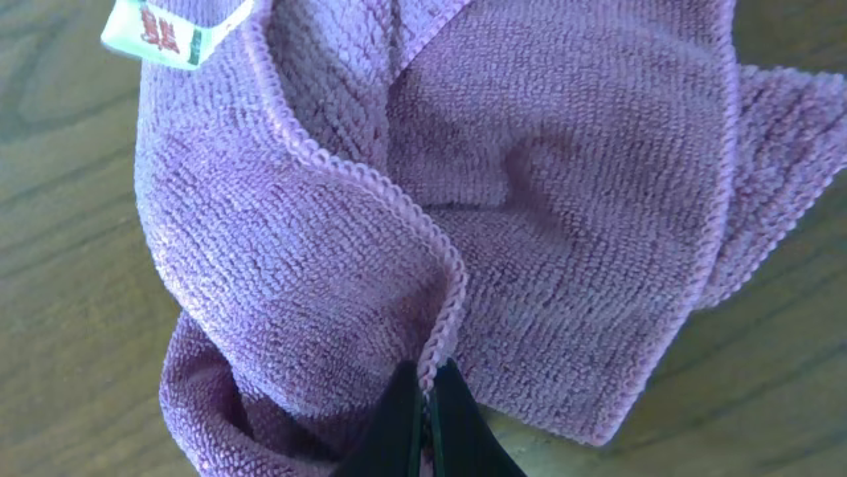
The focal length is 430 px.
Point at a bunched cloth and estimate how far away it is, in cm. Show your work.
Location: (556, 199)
Opposite edges: (147, 238), (781, 238)
Apparent span = 781 - 147 = 634 px
Real span ≈ 14.1 cm
Distance = focal length · real span / apparent span = 430 · 14.1 / 634 = 9.6 cm
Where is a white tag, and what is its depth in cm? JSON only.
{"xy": [158, 31], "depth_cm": 10.1}
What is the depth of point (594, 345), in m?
0.097
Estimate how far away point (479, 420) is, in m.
0.066
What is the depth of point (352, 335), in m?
0.099
